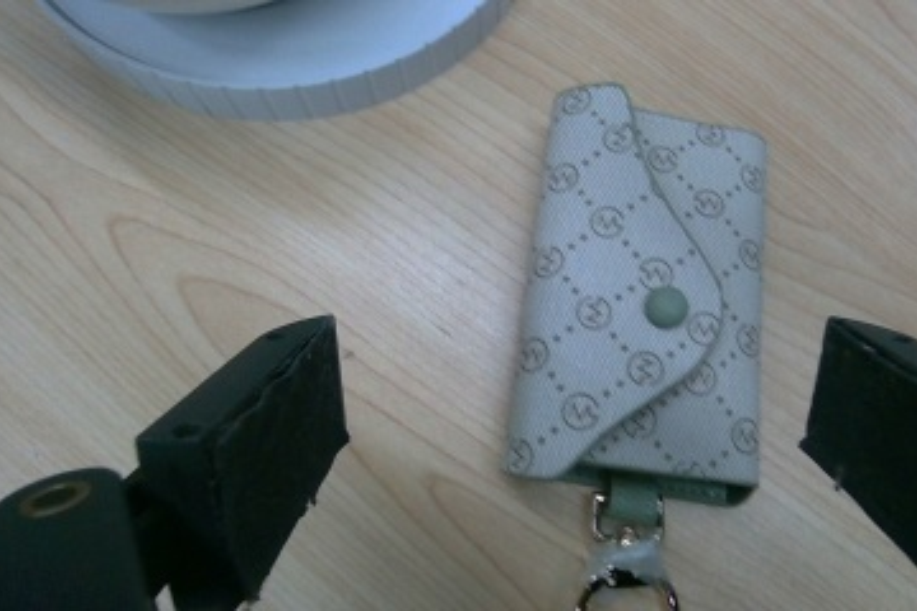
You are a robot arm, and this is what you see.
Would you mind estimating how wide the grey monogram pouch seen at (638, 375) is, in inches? about 2.4 inches
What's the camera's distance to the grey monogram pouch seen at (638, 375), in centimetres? about 12.9 centimetres
